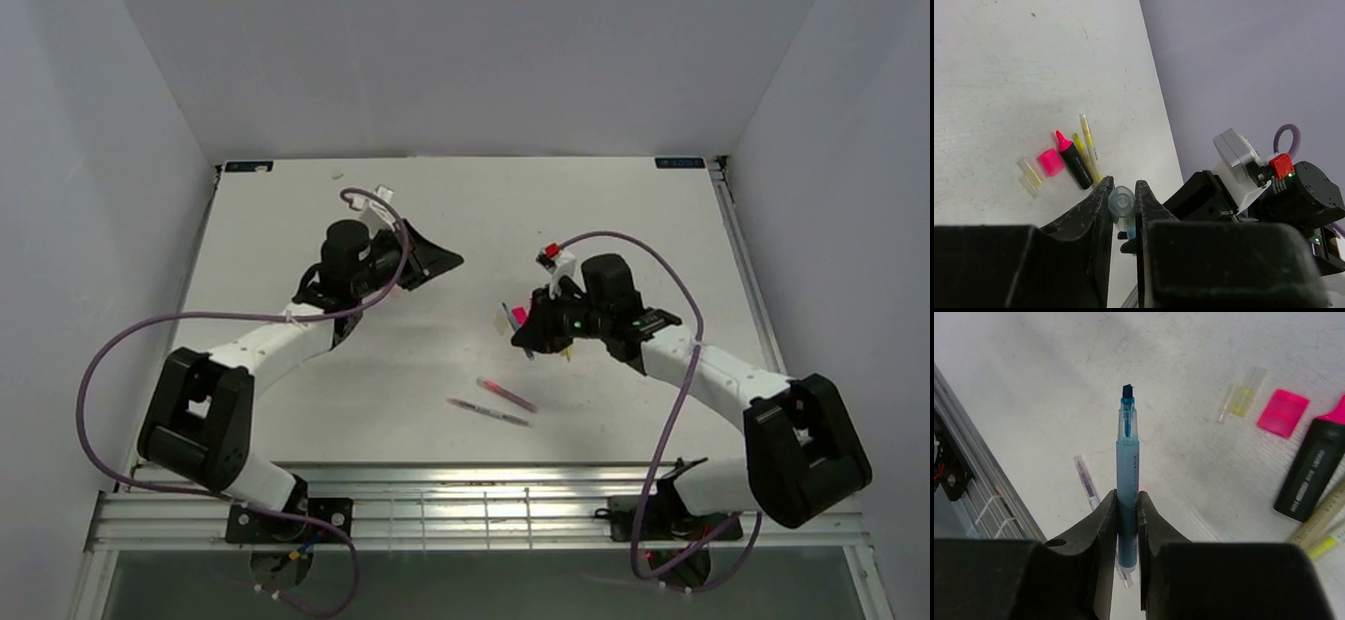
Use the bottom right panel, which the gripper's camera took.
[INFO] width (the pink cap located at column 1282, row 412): 1.0 inches.
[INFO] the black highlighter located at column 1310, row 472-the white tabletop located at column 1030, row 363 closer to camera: The black highlighter.
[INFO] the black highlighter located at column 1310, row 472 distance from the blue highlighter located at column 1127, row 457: 5.6 inches.
